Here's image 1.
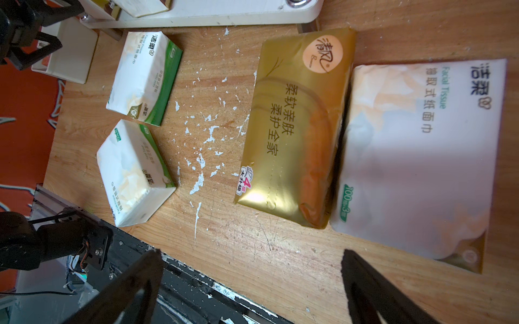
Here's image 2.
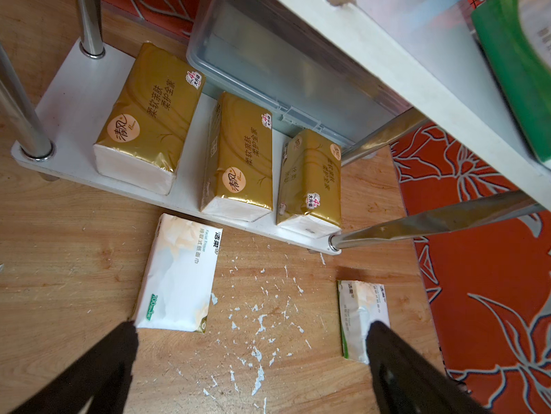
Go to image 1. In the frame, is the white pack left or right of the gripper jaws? Right
